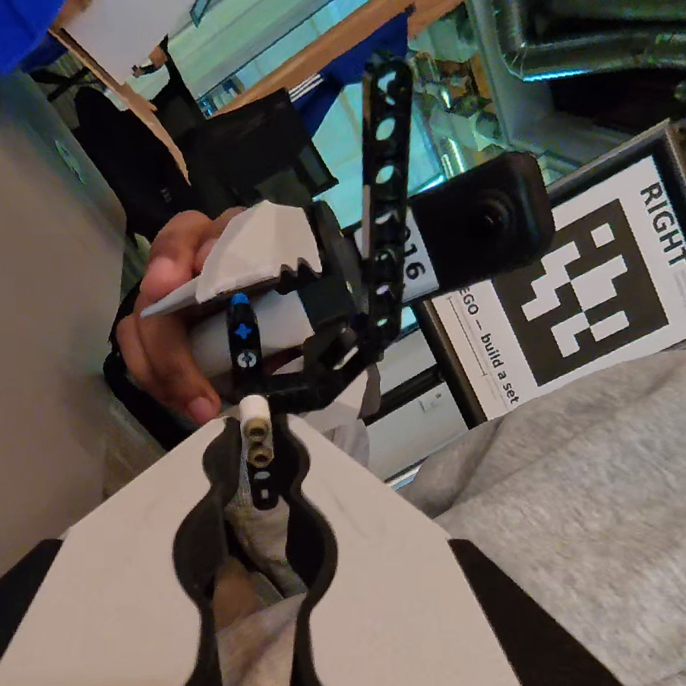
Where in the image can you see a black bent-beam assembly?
(385, 194)

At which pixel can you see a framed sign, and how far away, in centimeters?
[586,273], 76.1 centimeters

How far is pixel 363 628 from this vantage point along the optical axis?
7.4cm

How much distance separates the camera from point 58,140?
479mm

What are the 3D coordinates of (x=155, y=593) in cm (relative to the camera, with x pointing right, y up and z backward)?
(-2.6, -3.5, -7.6)

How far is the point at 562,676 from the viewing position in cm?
7.0

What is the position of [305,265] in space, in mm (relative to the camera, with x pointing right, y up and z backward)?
(-15, 23, -224)

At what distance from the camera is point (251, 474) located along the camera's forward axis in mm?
136

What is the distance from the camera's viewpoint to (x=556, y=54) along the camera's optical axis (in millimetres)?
3799

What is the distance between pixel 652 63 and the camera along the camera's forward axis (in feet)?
10.726

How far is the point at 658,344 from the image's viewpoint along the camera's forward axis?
763 millimetres

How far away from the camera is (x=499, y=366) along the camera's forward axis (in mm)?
756
